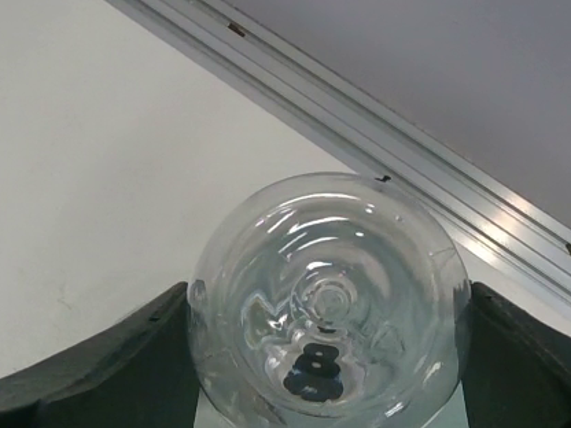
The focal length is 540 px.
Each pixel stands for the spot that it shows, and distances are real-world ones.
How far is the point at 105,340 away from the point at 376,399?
6.1 cm

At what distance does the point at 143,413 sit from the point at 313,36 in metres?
0.354

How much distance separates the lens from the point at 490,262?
36.7 centimetres

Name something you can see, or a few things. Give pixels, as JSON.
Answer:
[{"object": "clear bottle", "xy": [327, 314]}]

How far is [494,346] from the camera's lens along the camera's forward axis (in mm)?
111

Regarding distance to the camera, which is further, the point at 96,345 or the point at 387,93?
the point at 387,93

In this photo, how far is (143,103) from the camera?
1.352ft

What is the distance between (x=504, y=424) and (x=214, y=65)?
377 mm

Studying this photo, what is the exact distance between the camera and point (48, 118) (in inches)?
16.58

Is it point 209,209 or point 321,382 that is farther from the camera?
point 209,209

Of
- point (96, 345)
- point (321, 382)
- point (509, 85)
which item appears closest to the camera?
point (96, 345)

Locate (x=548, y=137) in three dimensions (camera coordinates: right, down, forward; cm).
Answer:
(15.7, -4.6, 30.8)

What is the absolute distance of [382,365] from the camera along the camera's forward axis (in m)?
0.122

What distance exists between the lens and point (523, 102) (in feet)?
0.967

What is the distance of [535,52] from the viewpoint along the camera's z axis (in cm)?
25.5

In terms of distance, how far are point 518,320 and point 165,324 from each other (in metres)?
0.073

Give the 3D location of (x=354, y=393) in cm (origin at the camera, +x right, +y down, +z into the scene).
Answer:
(1.6, 4.1, 12.1)

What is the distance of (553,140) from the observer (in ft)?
1.007
